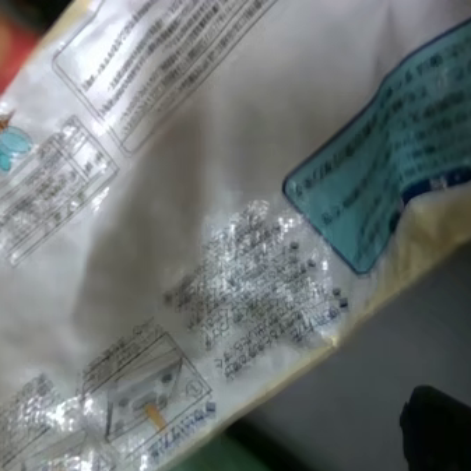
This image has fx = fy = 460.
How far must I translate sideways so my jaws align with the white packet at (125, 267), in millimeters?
That's 13 mm to the left.

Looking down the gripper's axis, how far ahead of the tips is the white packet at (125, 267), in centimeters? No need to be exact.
3 cm more.

